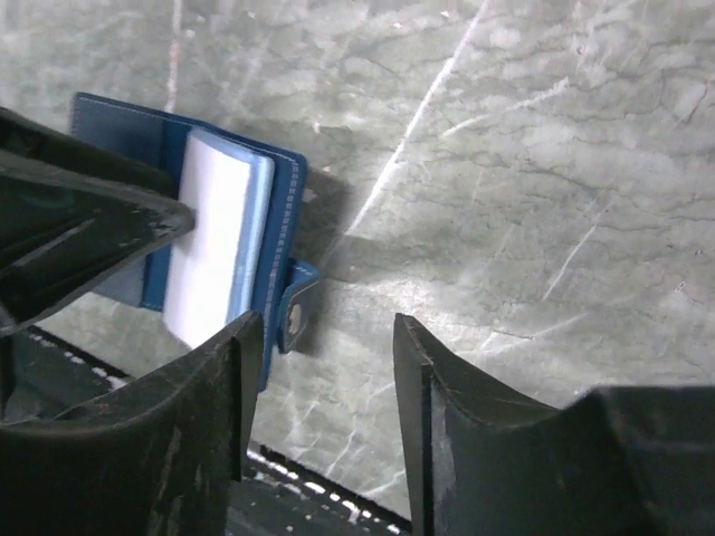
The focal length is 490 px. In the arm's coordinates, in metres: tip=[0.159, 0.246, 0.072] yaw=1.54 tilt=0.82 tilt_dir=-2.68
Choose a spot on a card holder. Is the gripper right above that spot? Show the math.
Card holder: at (142, 133)
Going straight down, the gripper lands at: (401, 288)
Gap right in the image ≈ -0.137 m
Gap up in the image ≈ 0.069 m
Image right, in the arm's axes = (cos(yaw), sin(yaw)) = (cos(1.54), sin(1.54)) = (0.031, 1.000)
Image up, in the arm's axes = (-sin(yaw), cos(yaw)) = (-1.000, 0.031)
Move = gap right × image right + gap up × image up = -0.137 × (0.031, 1.000) + 0.069 × (-1.000, 0.031) = (-0.073, -0.135) m
Goal = tip + move = (0.159, 0.246) + (-0.073, -0.135) = (0.086, 0.111) m
Length of the move = √((-0.073)² + (-0.135)²) = 0.153 m
Lined up (within 0.02 m)? 0.153 ≥ 0.02, so no
